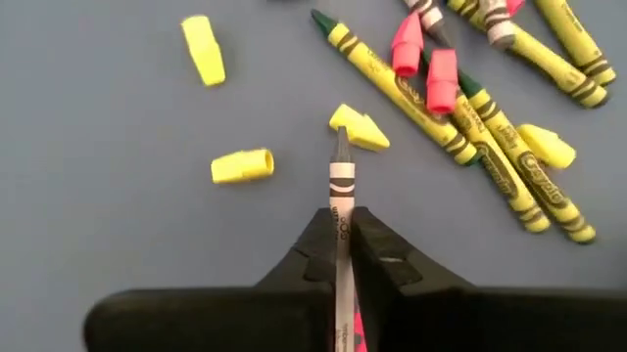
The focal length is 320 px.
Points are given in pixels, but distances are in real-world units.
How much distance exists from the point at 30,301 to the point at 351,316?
0.402ft

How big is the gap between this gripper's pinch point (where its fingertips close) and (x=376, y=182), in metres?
0.032

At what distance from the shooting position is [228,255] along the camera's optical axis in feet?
0.419

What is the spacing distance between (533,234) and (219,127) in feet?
0.459

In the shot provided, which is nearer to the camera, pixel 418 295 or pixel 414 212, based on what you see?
pixel 418 295

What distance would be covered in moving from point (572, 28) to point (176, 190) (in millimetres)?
178

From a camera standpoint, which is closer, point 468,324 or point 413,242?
point 468,324

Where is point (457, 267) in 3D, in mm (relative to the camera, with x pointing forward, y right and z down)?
(134, 60, 38)

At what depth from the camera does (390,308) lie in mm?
66

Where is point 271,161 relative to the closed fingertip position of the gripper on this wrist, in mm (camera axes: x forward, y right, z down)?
(16, -27, -24)

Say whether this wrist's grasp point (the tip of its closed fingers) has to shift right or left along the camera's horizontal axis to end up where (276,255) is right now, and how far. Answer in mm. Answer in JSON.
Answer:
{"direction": "left", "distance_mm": 26}

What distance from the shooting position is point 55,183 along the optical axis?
12.5cm

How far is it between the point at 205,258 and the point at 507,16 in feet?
0.498

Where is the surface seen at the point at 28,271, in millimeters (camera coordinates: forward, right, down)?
(123, -110, 37)

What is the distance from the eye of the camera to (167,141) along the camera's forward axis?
12.8 cm

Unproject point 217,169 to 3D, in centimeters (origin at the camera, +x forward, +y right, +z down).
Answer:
(12.4, -3.7, -0.3)

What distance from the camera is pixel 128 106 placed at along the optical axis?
0.128 meters

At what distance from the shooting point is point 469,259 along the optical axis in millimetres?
134

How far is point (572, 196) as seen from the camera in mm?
138

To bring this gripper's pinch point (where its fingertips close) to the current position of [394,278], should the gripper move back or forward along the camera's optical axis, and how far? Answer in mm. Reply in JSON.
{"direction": "back", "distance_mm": 45}

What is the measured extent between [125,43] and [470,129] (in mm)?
145

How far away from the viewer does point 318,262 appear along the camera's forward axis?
0.069m

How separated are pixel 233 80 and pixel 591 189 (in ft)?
0.528

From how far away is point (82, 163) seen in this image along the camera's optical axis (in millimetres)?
126

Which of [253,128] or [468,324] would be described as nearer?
[468,324]
